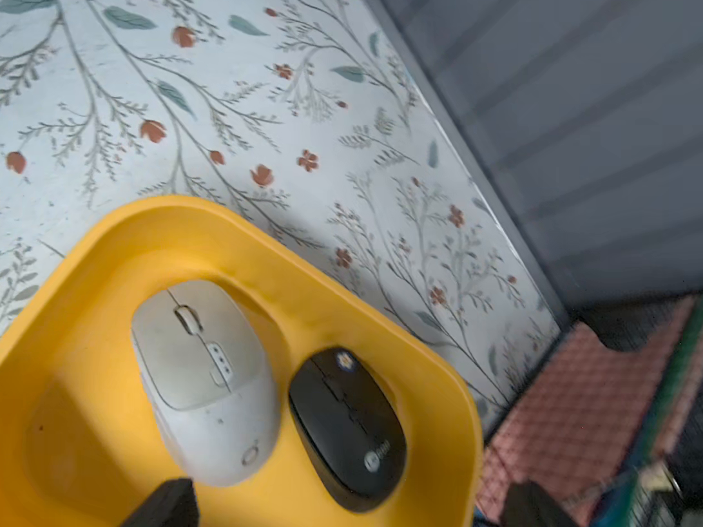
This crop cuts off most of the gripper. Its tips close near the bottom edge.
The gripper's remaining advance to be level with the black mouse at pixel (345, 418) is 5.2 in.
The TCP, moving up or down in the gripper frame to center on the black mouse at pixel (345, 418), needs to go 4.4 in down.
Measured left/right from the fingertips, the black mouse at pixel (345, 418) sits 0.3 in left.
